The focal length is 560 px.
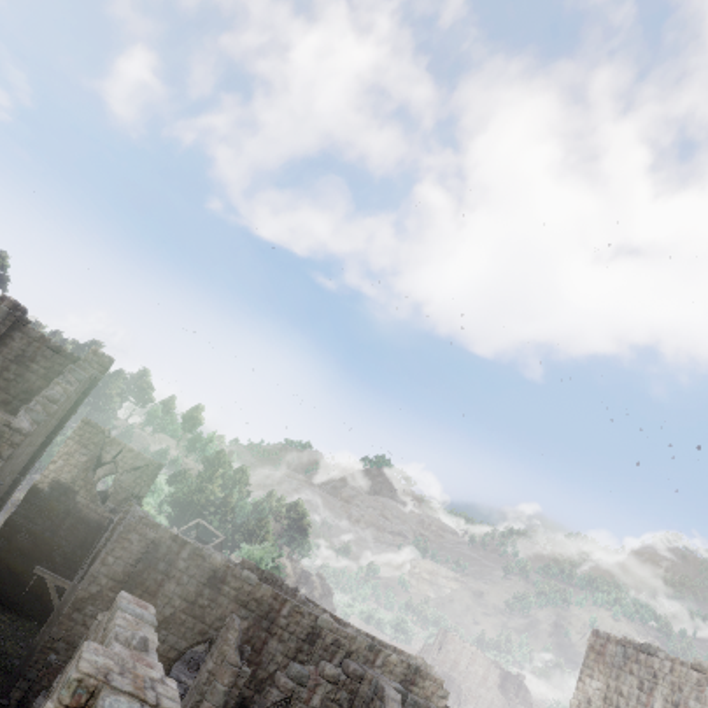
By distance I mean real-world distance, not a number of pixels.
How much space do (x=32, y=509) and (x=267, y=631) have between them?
18.2 meters

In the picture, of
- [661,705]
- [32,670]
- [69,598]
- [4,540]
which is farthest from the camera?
[4,540]

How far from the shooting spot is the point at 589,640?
85.0 ft

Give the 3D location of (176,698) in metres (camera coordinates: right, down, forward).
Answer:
(-2.12, 4.07, 6.76)

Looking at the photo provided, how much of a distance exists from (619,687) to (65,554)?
29.7 meters

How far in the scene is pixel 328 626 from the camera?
24.8 m

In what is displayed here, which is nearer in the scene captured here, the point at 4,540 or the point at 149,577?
the point at 149,577

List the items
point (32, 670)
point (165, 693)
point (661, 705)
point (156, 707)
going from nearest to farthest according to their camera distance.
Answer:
1. point (156, 707)
2. point (165, 693)
3. point (32, 670)
4. point (661, 705)

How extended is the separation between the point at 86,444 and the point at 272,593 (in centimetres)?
1759

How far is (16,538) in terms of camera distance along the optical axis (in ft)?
107

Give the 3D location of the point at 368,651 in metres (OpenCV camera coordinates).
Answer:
(0.63, 13.17, 25.41)

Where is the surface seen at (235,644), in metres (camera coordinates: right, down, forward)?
(-4.09, 9.94, 19.57)

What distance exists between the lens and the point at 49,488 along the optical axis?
33.8 m

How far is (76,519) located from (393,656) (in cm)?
2065

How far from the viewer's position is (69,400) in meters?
25.7

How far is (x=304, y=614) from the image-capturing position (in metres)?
24.6

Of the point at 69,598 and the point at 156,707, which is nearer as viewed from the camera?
the point at 156,707

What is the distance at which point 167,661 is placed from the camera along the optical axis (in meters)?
22.3

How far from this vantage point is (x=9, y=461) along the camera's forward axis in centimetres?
2020

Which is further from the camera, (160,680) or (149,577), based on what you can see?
(149,577)

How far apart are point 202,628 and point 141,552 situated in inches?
157

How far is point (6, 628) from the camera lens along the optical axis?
27159 millimetres

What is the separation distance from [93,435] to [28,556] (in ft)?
24.7
